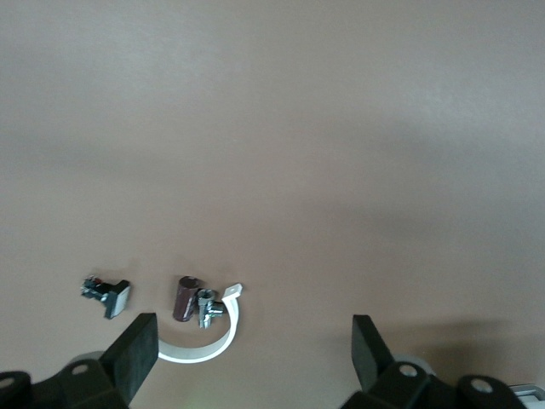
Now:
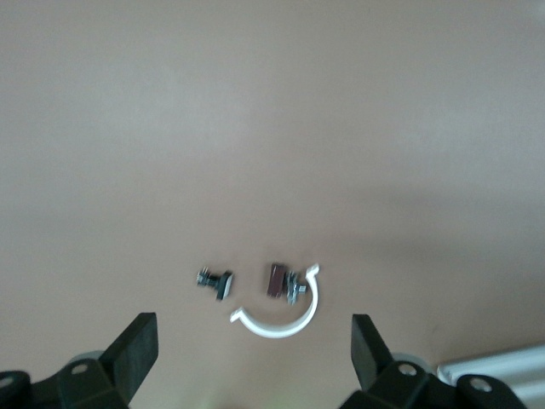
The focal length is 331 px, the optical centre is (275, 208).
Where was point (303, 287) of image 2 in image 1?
[220, 308]
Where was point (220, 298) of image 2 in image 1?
[108, 316]
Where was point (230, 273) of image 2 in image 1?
[126, 284]
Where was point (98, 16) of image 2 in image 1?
out of view
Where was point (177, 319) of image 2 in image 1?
[59, 331]
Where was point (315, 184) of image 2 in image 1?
[245, 182]
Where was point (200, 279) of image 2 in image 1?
[84, 290]
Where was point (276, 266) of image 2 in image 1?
[184, 285]
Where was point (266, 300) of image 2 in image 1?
[172, 320]
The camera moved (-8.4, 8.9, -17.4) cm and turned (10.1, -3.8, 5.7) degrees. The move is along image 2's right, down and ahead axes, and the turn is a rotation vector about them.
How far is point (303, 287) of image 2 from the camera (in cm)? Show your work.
Match in image 1: (220, 308)
Lens distortion: small
With the camera's turn undone = (220, 308) rotated by (-10.1, 3.8, -5.7) degrees = (253, 379)
Parallax in y = 379 - 287 = 92 px
Pixels from centre = 379 - 208 = 171 px
Depth = (focal length · move down - pixels from centre · move ahead) / parallax = (331 · 8.9 - 171 · (-17.4)) / 92 = (2945.9 - (-2975.4)) / 92 = 5921.3 / 92 = 64.4 cm
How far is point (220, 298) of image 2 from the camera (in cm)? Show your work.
Match in image 1: (108, 316)
Lens distortion: small
With the camera's turn undone = (108, 316) rotated by (-10.1, 3.8, -5.7) degrees = (137, 397)
Parallax in y = 397 - 298 = 99 px
Pixels from centre = 397 - 208 = 189 px
Depth = (focal length · move down - pixels from centre · move ahead) / parallax = (331 · 8.9 - 189 · (-17.4)) / 99 = (2945.9 - (-3288.6)) / 99 = 6234.5 / 99 = 63.0 cm
